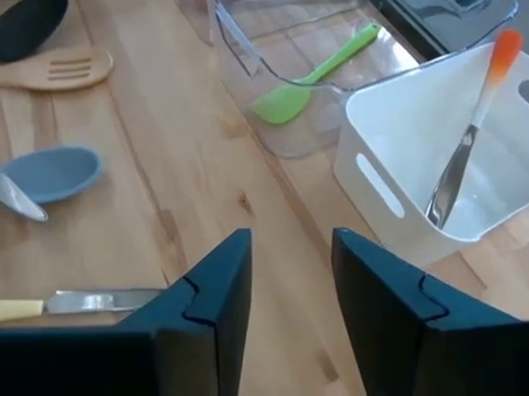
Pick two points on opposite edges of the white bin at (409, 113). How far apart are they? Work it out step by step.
Physical size ≈ 15.8 cm
Edges: (424, 65), (512, 214)
Size in pixels = √((512 − 424)² + (214 − 65)²) = 173 px
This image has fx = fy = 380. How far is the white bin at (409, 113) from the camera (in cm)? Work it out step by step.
Depth = focal length × physical size / size in pixels = 380 × 15.8 / 173 = 34.7 cm
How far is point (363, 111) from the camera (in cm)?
31.0
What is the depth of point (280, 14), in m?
0.473
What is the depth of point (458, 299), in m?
0.066
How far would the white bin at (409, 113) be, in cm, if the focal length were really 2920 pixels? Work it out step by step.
Depth = focal length × physical size / size in pixels = 2920 × 15.8 / 173 = 266.7 cm
